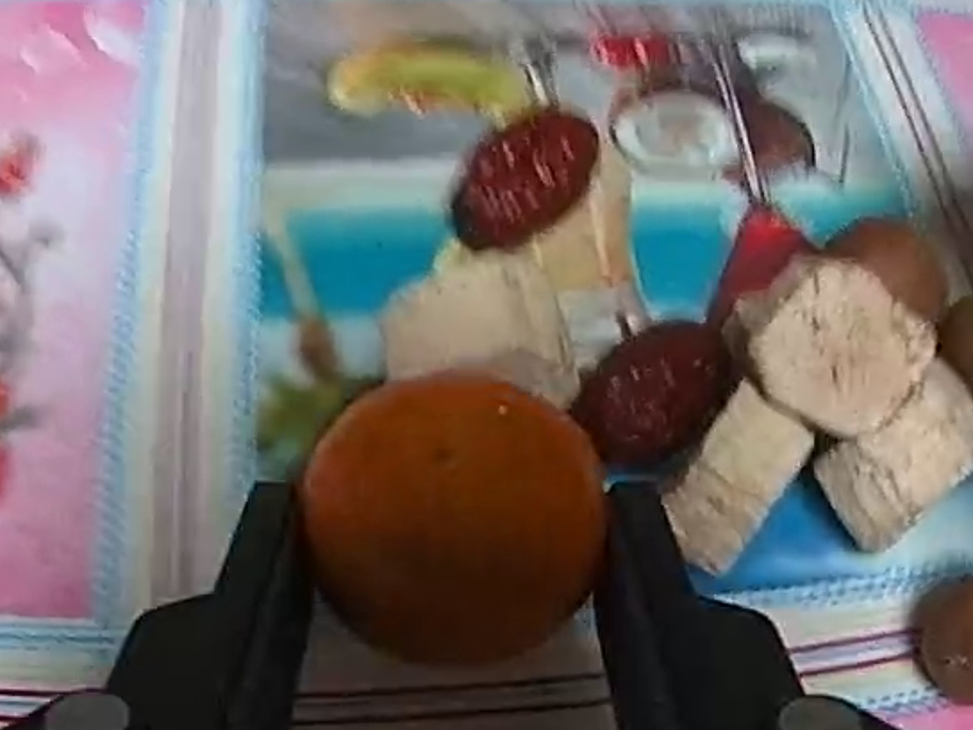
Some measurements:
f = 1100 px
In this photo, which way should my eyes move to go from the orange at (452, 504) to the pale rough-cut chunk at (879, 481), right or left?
right

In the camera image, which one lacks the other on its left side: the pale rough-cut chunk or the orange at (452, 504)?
the orange

